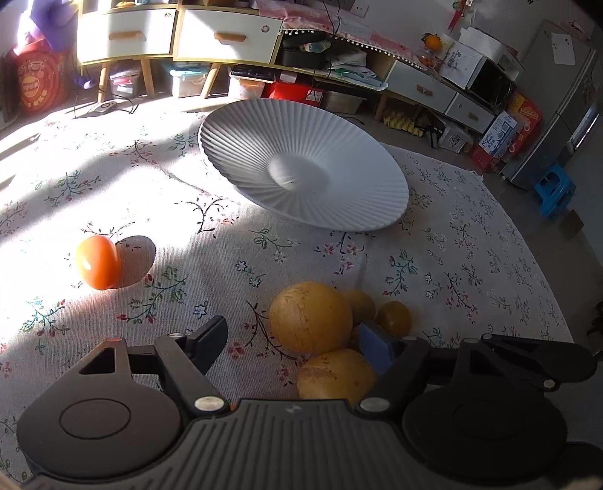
the spot at (402, 262) distance to camera	238 mm.
sensor-to-spot at (472, 162) distance	1489 mm.
more remote of the spot at (451, 96) and the spot at (228, 377)	The spot at (451, 96).
the spot at (67, 271) camera depth	143 mm.
the spot at (255, 391) camera distance	145 mm.
viewer distance to the spot at (226, 375)	145 mm.
range the spot at (228, 377) to the spot at (402, 262)	175 mm.
